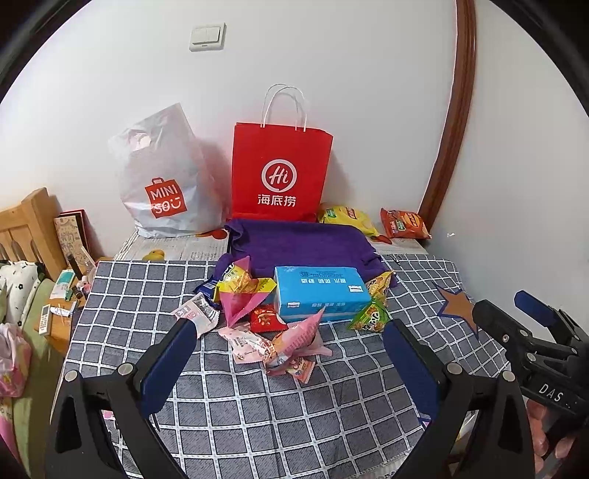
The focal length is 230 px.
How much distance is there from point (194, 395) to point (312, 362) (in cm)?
17.4

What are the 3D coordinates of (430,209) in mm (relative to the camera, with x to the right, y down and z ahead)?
(533, -176, 732)

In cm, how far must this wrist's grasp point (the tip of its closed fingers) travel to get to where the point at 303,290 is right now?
22.3

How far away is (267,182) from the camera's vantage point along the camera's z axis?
1.732 feet

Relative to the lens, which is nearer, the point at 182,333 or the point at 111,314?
the point at 182,333

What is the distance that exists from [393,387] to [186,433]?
0.30 meters

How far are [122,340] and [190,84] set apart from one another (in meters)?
0.59

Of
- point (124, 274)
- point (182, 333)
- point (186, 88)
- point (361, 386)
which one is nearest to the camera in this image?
point (182, 333)

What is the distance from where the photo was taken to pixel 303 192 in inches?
21.74

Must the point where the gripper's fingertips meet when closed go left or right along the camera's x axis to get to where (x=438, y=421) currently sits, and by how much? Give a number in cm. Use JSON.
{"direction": "right", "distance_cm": 4.3}

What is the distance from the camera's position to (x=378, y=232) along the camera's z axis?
0.71 meters

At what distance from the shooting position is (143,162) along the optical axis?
37.5 centimetres

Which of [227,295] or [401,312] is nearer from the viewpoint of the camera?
[227,295]

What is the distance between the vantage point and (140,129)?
31.9 centimetres

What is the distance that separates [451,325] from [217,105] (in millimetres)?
760

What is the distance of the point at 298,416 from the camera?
237mm

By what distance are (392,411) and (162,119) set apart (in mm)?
628

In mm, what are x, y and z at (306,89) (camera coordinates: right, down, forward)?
(41, -434, 476)

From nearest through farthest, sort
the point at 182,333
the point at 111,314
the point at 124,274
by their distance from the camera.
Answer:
the point at 182,333 < the point at 111,314 < the point at 124,274

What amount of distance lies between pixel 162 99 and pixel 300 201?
476mm

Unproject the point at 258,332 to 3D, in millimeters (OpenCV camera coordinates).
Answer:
(-50, 120, 336)

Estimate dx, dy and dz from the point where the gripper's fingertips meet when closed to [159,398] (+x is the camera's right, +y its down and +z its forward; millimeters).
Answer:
(-48, 18, -70)

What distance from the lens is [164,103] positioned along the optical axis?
1.396 ft

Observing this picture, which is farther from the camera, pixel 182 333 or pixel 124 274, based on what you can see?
pixel 124 274

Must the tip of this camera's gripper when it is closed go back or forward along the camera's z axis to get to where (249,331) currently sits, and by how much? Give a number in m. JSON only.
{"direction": "forward", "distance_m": 0.175}

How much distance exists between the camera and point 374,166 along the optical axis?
648 millimetres

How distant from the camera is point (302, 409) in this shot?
24.5cm
